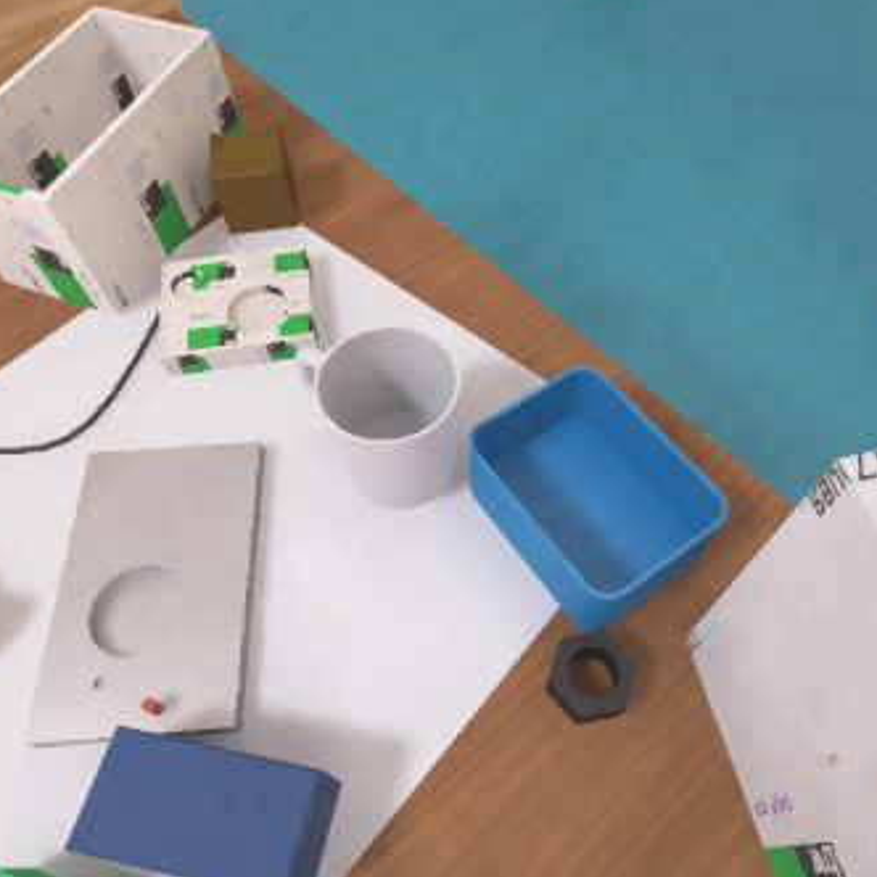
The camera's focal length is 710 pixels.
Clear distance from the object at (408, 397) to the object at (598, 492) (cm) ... 0.6
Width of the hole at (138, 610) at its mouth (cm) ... 5.0
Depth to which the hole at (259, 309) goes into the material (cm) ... 0.7
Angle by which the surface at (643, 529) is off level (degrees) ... 0
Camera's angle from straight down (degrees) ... 32
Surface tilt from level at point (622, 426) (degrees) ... 90
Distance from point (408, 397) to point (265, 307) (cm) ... 12.8
